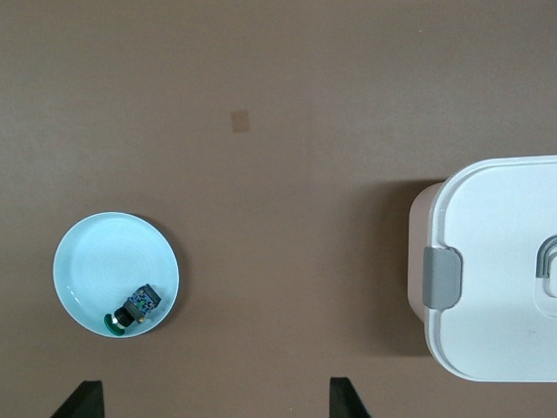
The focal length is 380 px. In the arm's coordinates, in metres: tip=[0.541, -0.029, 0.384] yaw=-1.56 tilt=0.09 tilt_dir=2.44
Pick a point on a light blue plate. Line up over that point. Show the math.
Light blue plate: pixel (114, 253)
Where the gripper would land: (251, 243)
Offset right in the picture ≈ -0.203 m
Offset up in the picture ≈ -0.012 m
Picture right, in the arm's axes = (cos(yaw), sin(yaw)) = (cos(-1.56), sin(-1.56)) = (0.011, -1.000)
Picture up, in the arm's axes = (-sin(yaw), cos(yaw)) = (1.000, 0.011)
Move = offset right × picture right + offset up × picture up = -0.203 × (0.011, -1.000) + (-0.012) × (1.000, 0.011) = (-0.014, 0.203) m
Goal = tip + move = (0.541, -0.029) + (-0.014, 0.203) = (0.527, 0.174) m
Distance to move = √((-0.014)² + 0.203²) = 0.203 m
Lined up to begin with (within 0.02 m)? 0.203 ≥ 0.02, so no
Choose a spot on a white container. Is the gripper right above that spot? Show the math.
White container: pixel (483, 227)
Where the gripper would land: (251, 243)
Offset right in the picture ≈ 0.239 m
Offset up in the picture ≈ 0.038 m
Picture right, in the arm's axes = (cos(yaw), sin(yaw)) = (cos(-1.56), sin(-1.56)) = (0.011, -1.000)
Picture up, in the arm's axes = (-sin(yaw), cos(yaw)) = (1.000, 0.011)
Move = offset right × picture right + offset up × picture up = 0.239 × (0.011, -1.000) + 0.038 × (1.000, 0.011) = (0.041, -0.239) m
Goal = tip + move = (0.541, -0.029) + (0.041, -0.239) = (0.582, -0.268) m
Distance to move = √(0.041² + (-0.239)²) = 0.242 m
Lined up (within 0.02 m)? 0.242 ≥ 0.02, so no
